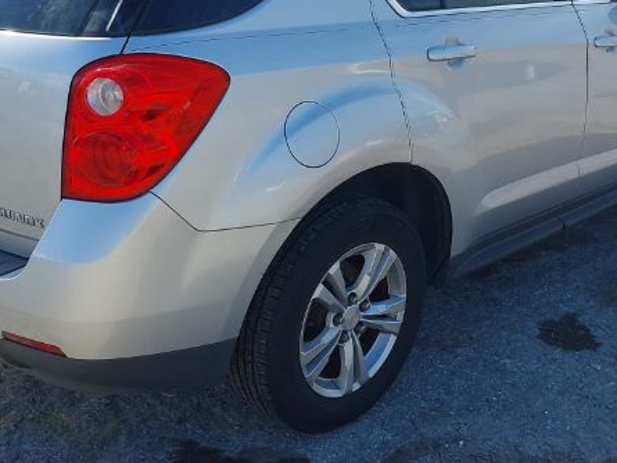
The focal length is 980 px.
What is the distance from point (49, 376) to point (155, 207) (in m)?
0.59

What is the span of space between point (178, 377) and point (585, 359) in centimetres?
179

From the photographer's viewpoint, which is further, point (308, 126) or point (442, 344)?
point (442, 344)

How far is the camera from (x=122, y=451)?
322 centimetres

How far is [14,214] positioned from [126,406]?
1.02 meters

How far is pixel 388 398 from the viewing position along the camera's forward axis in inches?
139

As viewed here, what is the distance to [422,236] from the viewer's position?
3639mm

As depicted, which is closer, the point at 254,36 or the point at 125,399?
the point at 254,36

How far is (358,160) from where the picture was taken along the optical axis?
2.96m

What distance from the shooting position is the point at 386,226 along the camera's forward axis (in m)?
3.16

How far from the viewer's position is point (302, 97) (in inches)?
110

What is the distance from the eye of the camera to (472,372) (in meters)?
3.72

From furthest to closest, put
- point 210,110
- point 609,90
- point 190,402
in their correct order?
point 609,90
point 190,402
point 210,110

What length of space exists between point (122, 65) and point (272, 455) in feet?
4.53

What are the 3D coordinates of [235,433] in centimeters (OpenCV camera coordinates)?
(-24, 67, 332)

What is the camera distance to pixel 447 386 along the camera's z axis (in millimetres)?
3621

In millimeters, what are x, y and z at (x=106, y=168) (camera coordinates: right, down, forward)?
(-521, -164, 2535)

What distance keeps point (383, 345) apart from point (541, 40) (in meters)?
1.32

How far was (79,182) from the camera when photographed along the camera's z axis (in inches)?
101

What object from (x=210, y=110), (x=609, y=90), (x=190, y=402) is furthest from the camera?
(x=609, y=90)

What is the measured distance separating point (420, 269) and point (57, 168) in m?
1.38

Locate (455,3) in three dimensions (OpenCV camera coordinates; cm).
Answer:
(52, -81, 341)
